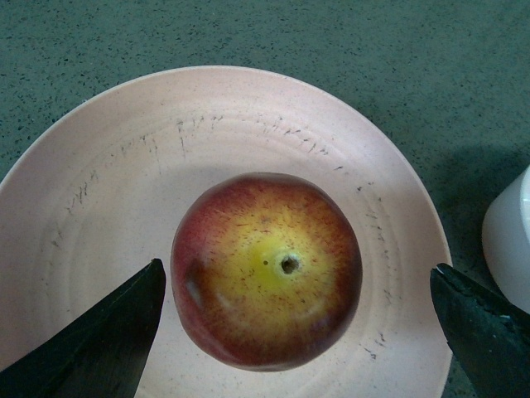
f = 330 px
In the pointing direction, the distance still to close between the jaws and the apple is 0.6 centimetres.
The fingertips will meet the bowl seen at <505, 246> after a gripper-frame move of 12.5 centimetres to the right, 4.2 centimetres down and 6.8 centimetres forward.
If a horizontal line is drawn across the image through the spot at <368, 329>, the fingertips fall above it.
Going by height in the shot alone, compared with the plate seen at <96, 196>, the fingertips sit lower.
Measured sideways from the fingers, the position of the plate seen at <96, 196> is 10.1 centimetres to the left.
